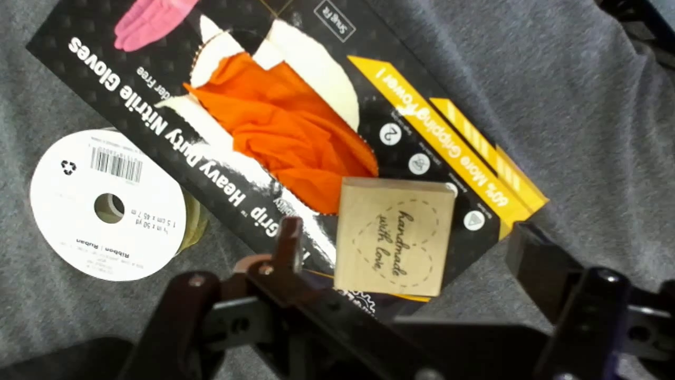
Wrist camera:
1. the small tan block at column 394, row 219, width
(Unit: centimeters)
My estimate is 5.2 centimeters.
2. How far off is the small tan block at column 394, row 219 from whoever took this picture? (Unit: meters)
Roughly 0.181 meters.
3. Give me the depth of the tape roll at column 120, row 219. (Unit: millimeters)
Its depth is about 245 millimeters.
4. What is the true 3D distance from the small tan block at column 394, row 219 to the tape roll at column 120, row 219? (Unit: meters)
They're about 0.176 meters apart.
